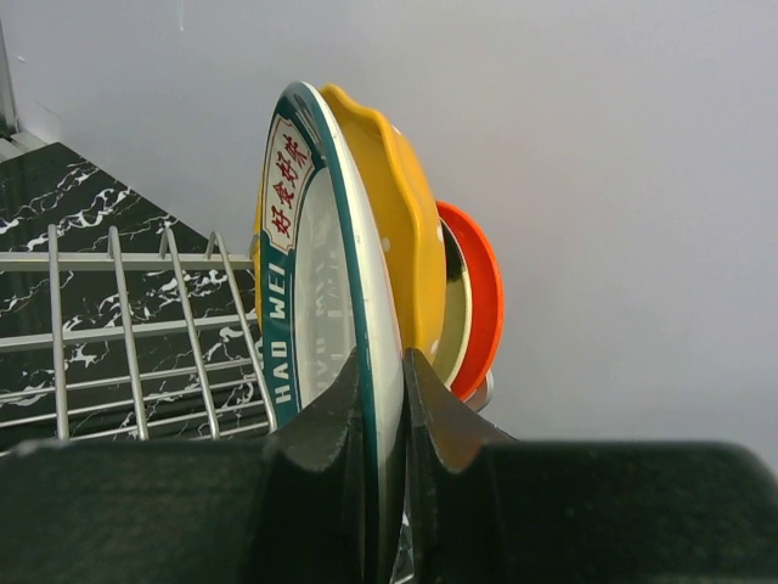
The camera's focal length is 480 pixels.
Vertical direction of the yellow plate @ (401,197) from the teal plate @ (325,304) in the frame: up
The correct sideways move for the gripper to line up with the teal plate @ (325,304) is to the left.
